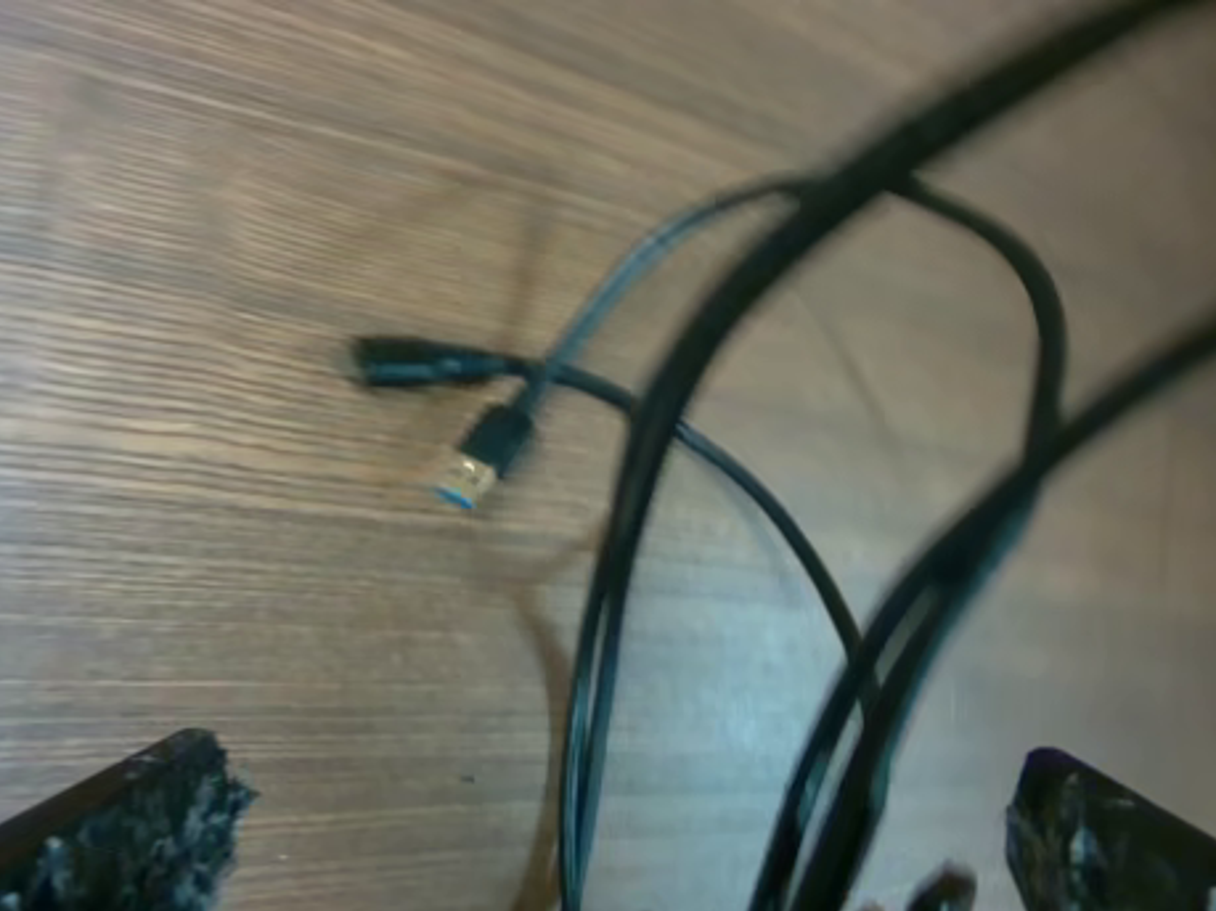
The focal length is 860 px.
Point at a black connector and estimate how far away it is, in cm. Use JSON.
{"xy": [398, 361], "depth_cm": 24.4}
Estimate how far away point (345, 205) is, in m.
0.242
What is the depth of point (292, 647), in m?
0.225
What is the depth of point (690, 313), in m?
0.297
